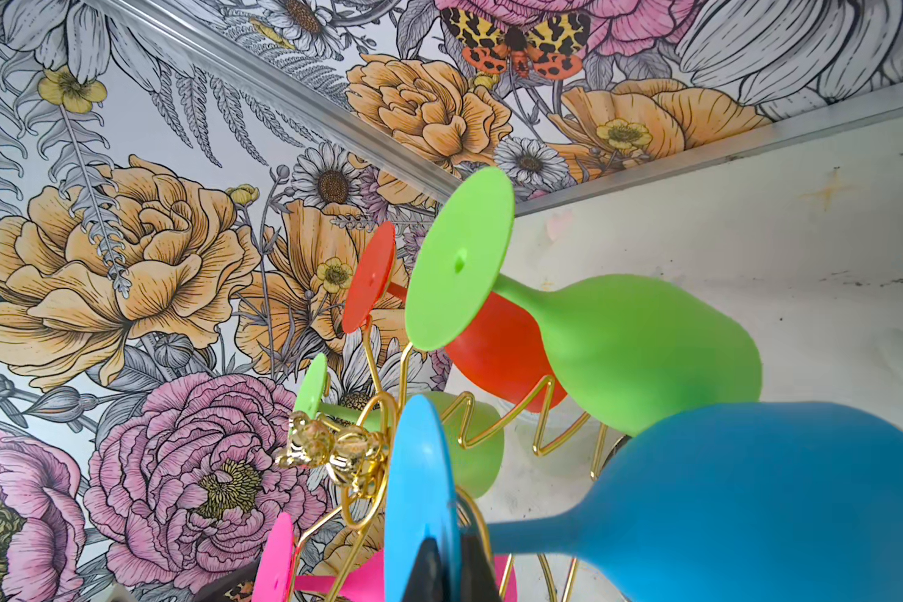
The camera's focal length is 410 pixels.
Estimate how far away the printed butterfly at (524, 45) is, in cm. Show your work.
True size ≈ 13.2 cm
Edge pixels: (462, 43), (582, 47)
Apparent size = √((582 - 462)² + (47 - 43)²) = 120 px
Distance from the camera = focal length · true size / apparent size = 410 · 13.2 / 120 = 45.1 cm
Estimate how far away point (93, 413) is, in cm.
58.9
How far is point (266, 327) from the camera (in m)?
0.684
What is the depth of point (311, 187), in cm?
70.0
